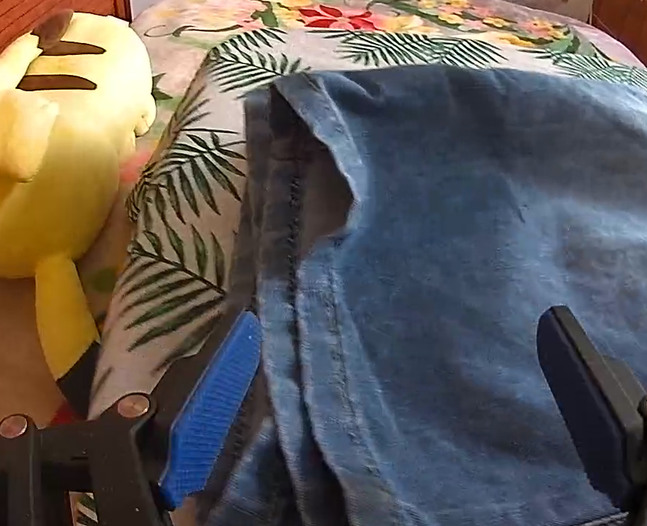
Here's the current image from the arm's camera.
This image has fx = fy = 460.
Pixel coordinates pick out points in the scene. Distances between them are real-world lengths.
est. distance point <253, 438> to point <265, 22> = 40.8 in
depth at point <369, 242> = 7.1 in
distant one of point <494, 96>, point <253, 438> = point <494, 96>
nearer of point <98, 264> and point <356, 490> = point <356, 490>
point <145, 81> depth (from camera) = 22.5 in
lens-to-point <265, 22> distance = 37.9 in
point <145, 81> to point <494, 96> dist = 20.8 in
